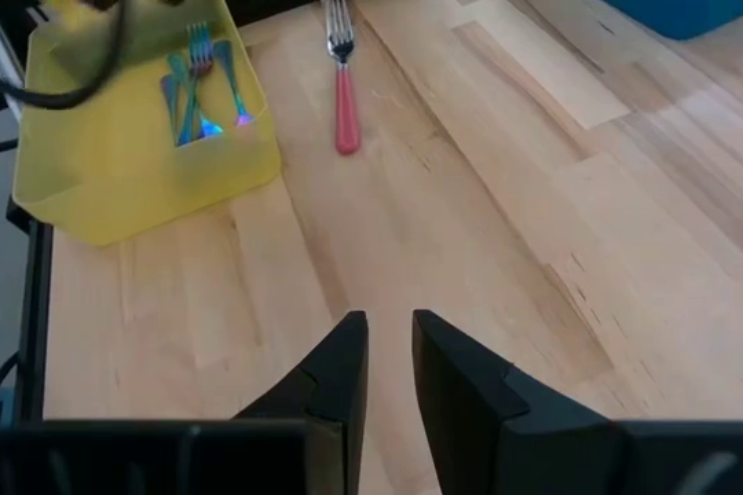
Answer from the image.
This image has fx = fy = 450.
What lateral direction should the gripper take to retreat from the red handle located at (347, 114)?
right
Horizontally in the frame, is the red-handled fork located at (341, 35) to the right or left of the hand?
left
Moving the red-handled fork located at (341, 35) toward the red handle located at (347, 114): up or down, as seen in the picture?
down
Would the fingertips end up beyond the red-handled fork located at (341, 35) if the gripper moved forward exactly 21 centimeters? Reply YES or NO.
NO
